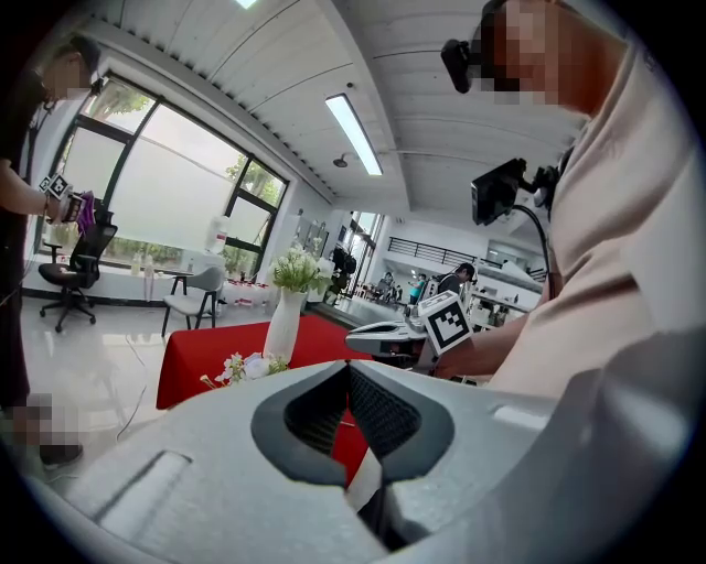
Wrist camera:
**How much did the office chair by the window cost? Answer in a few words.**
Can't tell from the photo

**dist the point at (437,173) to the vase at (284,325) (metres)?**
approximately 2.73 meters

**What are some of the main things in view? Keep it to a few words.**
Gripper, vase of flowers, red-covered table, chairs, windows, people

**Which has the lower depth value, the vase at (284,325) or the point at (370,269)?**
the vase at (284,325)

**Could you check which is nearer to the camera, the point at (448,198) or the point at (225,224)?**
the point at (225,224)

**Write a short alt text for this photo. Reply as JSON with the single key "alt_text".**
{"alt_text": "Fisheye view over a grey gripper in a bright room, with white flowers on a red-covered table and people standing on either side."}

